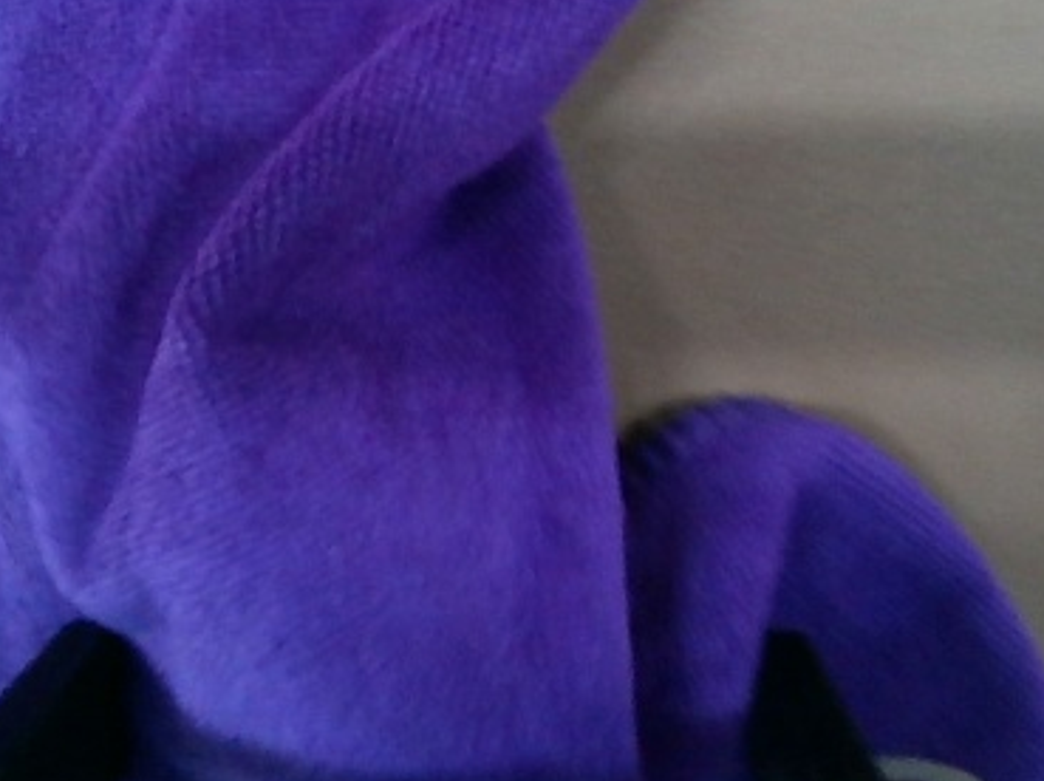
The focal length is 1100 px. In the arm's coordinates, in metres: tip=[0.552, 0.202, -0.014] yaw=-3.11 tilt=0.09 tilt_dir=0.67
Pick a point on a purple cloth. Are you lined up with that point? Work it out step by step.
Purple cloth: pixel (202, 352)
Going straight down, the gripper lands at: (447, 654)
Error right in the picture ≈ -0.020 m
Error up in the picture ≈ 0.057 m
Picture right, in the arm's axes = (cos(yaw), sin(yaw)) = (cos(-3.11), sin(-3.11)) = (-1.000, -0.032)
Picture up, in the arm's axes = (-sin(yaw), cos(yaw)) = (0.032, -1.000)
Move = error right · picture right + error up · picture up = -0.020 · (-1.000, -0.032) + 0.057 · (0.032, -1.000) = (0.022, -0.056) m
Target = tip + move = (0.552, 0.202) + (0.022, -0.056) = (0.574, 0.146) m
Length of the move = √(0.022² + (-0.056)²) = 0.060 m
Lined up (within 0.02 m)? 0.060 ≥ 0.02, so no
